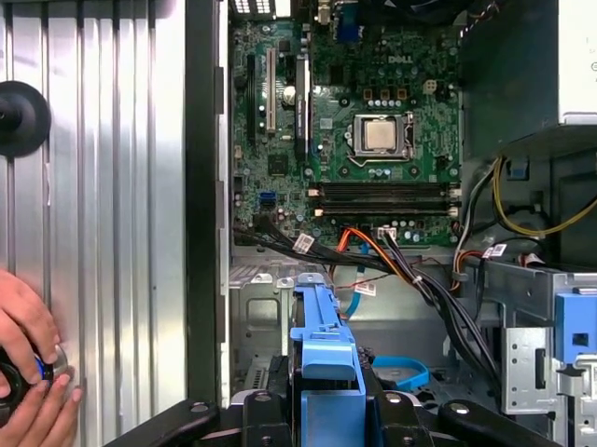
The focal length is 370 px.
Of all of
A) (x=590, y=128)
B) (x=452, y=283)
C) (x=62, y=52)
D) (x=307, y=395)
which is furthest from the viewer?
(x=62, y=52)

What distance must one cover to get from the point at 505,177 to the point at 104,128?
452 millimetres

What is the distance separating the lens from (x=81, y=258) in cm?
41.5

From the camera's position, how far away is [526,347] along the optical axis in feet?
0.832

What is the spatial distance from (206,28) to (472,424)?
0.257m

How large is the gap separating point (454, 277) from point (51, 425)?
0.453 meters

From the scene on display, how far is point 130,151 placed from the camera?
414mm

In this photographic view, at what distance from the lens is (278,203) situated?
1.292 ft

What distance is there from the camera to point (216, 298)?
0.797 feet

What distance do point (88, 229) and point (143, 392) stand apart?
19.6 centimetres

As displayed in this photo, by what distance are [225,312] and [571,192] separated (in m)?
0.368

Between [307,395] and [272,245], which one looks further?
[272,245]

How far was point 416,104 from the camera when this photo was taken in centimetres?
39.6

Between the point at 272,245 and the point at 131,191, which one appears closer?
the point at 272,245

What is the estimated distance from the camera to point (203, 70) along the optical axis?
0.240m

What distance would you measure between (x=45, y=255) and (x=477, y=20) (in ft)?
1.722

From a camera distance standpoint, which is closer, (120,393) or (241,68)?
(241,68)

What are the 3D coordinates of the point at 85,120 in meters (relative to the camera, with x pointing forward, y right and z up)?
(0.413, -0.239, 0.122)

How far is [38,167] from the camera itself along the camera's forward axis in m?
0.413

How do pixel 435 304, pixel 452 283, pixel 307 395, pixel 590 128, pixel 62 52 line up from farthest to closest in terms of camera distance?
pixel 62 52 → pixel 452 283 → pixel 435 304 → pixel 590 128 → pixel 307 395

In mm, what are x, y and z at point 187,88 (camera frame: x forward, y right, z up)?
(239, -72, 91)

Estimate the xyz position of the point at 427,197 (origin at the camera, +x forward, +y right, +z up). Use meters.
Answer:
(0.392, 0.139, 0.033)

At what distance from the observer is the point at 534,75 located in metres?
0.282
